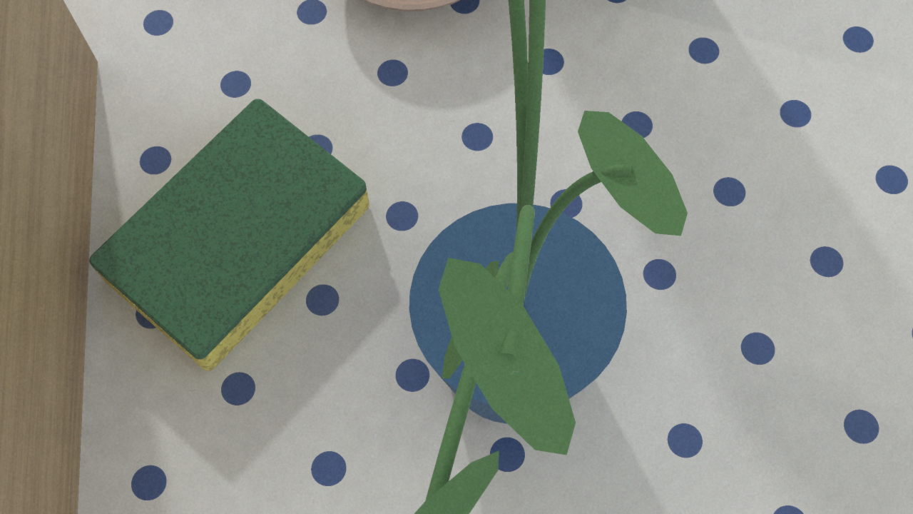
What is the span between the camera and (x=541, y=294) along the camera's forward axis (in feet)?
1.49

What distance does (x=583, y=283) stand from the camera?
457mm

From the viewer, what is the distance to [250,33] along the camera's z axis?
0.59 metres

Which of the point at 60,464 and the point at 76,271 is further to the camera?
the point at 76,271

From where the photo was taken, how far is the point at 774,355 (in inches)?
20.66

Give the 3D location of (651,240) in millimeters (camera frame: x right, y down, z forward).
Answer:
(91, -8, 546)

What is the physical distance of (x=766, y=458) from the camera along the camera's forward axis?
1.665 ft

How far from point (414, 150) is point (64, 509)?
8.90 inches

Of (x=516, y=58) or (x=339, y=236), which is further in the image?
(x=339, y=236)

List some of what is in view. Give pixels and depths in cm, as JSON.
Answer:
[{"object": "sponge", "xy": [232, 233], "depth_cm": 52.2}]

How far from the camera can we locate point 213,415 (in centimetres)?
51.7

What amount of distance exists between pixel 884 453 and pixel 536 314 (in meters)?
0.18

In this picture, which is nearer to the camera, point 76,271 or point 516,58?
point 516,58

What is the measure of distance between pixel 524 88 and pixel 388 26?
0.29 meters

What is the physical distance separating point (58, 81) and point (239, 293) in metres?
0.12

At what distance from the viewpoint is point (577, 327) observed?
45.0 cm

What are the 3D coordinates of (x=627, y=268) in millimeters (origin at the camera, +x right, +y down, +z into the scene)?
(79, 5, 541)

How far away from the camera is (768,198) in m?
0.55
